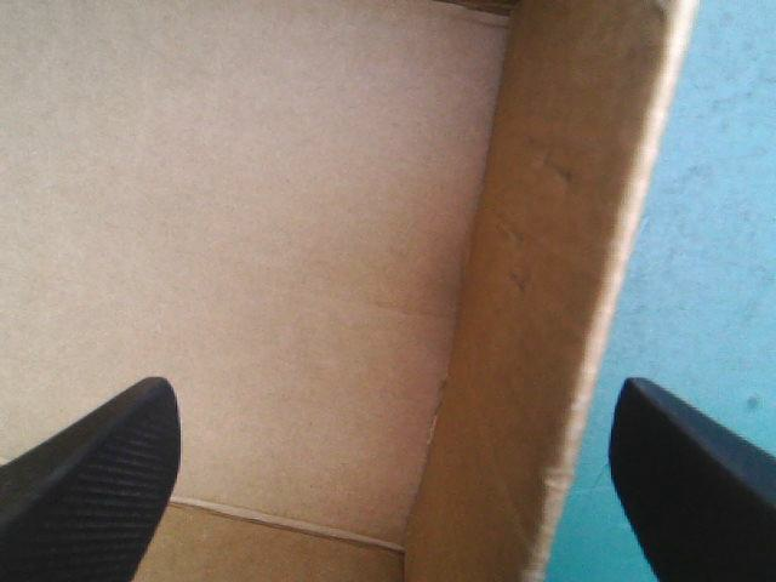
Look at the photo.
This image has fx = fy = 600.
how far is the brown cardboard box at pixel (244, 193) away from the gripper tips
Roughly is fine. ~10 cm.
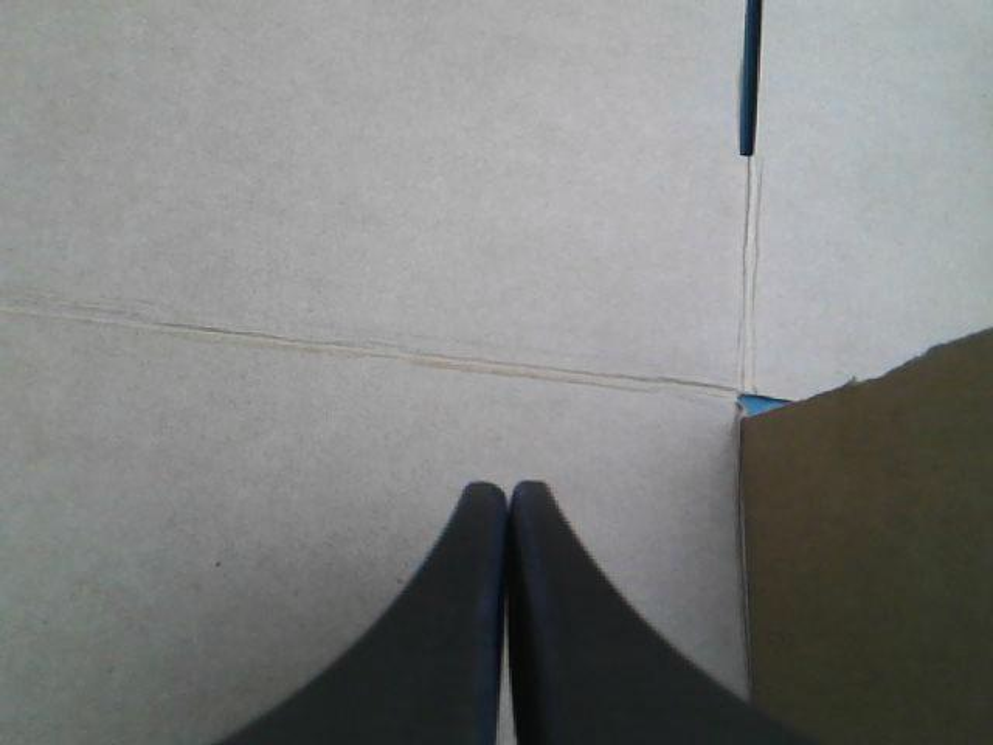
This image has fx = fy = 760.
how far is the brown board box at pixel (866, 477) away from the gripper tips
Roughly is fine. ~7 cm.
